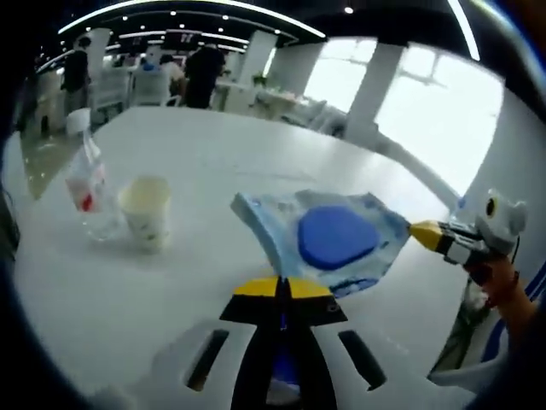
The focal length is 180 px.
The paper cup at column 146, row 211 sits 0.148 meters from the camera.
The distance from the camera to the white worktop at column 213, row 154 is 0.443 meters.
The vector from the surface at column 162, row 316 to the white worktop at column 213, row 154 has a length of 0.397 meters.
From the surface at column 290, row 118 to the paper cup at column 146, row 211 it is 2.746 meters.
As the crow flies, the surface at column 281, row 175 to the surface at column 351, row 78 is 3.443 meters.
Measured from the camera, the surface at column 351, row 78 is 2.680 meters away.
The distance from the camera to the surface at column 184, row 260 is 0.201 meters.
